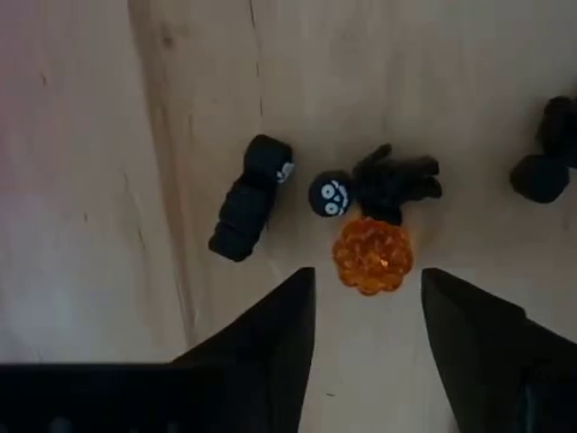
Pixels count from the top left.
[request] Work out how much the end effector should move sideways and vertically to point at the orange pumpkin near [374, 254]. Report lengths in mm.
[reply] left 2; up 12
[request] Could you estimate how far the orange pumpkin near [374, 254] is from the camera, in mm?
[reply] 103
